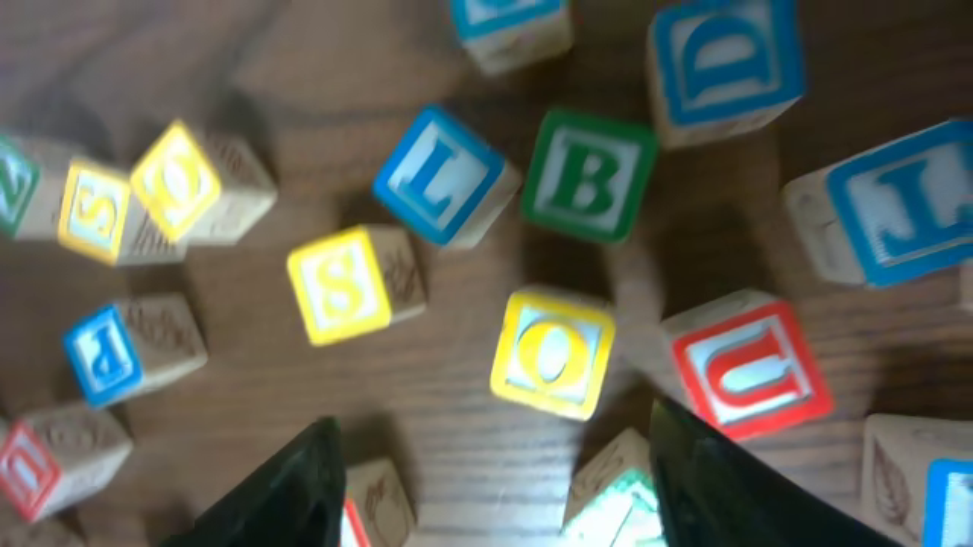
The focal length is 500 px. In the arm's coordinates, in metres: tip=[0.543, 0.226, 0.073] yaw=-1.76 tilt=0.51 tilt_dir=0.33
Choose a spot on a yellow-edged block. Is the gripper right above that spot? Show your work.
Yellow-edged block: pixel (558, 325)
Where the gripper would land: (524, 396)
Gap right in the image ≈ 0.009 m
Gap up in the image ≈ 0.020 m
Image right, in the arm's axes = (cos(yaw), sin(yaw)) = (cos(-1.76), sin(-1.76)) = (-0.188, -0.982)
Image up, in the arm's axes = (-sin(yaw), cos(yaw)) = (0.982, -0.188)
Move = gap right × image right + gap up × image up = 0.009 × (-0.188, -0.982) + 0.020 × (0.982, -0.188) = (0.018, -0.013) m
Goal = tip + move = (0.543, 0.226) + (0.018, -0.013) = (0.561, 0.213) m
Distance to move = √(0.018² + (-0.013)²) = 0.022 m
Lined up (within 0.02 m)? 0.022 ≥ 0.02, so no
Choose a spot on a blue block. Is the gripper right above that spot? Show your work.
Blue block: pixel (107, 365)
Where the gripper would land: (524, 396)
Gap right in the image ≈ -0.155 m
Gap up in the image ≈ 0.000 m
Image right, in the arm's axes = (cos(yaw), sin(yaw)) = (cos(-1.76), sin(-1.76)) = (-0.188, -0.982)
Image up, in the arm's axes = (-sin(yaw), cos(yaw)) = (0.982, -0.188)
Move = gap right × image right + gap up × image up = -0.155 × (-0.188, -0.982) + 0.000 × (0.982, -0.188) = (0.029, 0.152) m
Goal = tip + move = (0.543, 0.226) + (0.029, 0.152) = (0.572, 0.378) m
Distance to move = √(0.029² + 0.152²) = 0.155 m
Lined up (within 0.02 m)? 0.155 ≥ 0.02, so no
